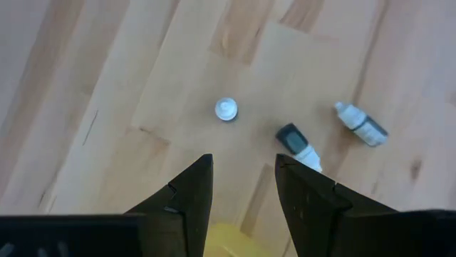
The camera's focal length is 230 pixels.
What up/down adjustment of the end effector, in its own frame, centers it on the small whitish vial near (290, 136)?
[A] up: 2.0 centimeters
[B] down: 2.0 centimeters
B
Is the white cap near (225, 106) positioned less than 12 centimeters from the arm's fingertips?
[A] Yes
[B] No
A
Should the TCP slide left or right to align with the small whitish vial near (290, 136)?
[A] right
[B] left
A
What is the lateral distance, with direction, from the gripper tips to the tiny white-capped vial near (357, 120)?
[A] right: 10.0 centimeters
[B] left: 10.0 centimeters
A
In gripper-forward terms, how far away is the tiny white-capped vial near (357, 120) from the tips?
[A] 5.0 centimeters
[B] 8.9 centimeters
B
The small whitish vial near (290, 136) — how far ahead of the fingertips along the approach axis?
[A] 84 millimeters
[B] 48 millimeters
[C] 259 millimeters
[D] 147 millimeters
A
